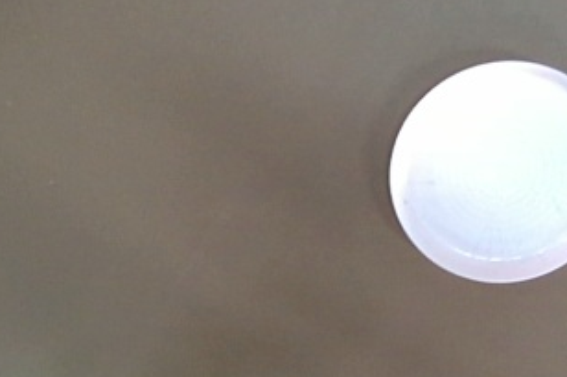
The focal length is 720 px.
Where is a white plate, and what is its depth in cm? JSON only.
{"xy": [507, 171], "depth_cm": 59.4}
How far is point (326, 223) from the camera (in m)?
0.64
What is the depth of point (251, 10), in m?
0.58
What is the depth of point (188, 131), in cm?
62.5
